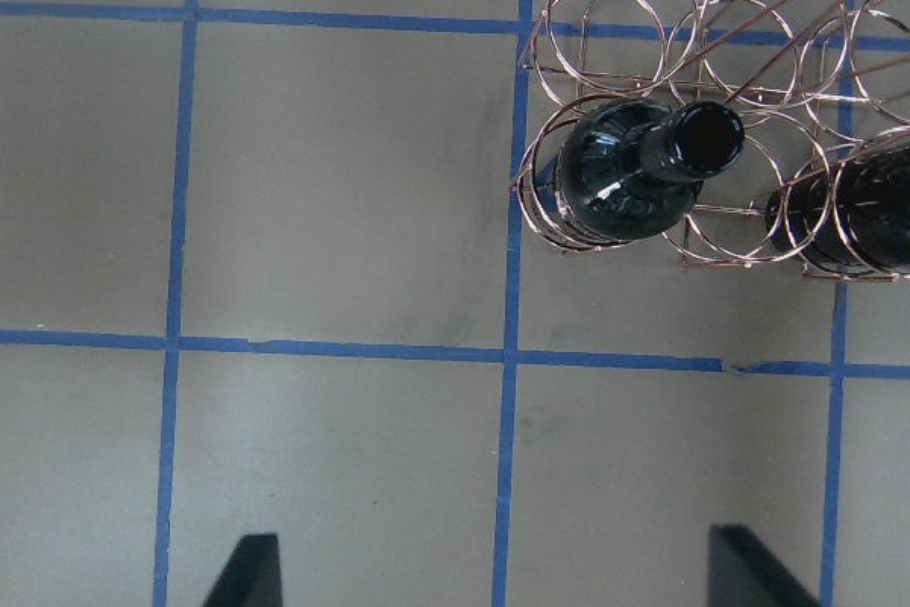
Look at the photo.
how far from the bottle at 634,163 are the gripper tips right now
Options: 93.0 cm | 200.9 cm | 20.0 cm | 43.1 cm
=> 20.0 cm
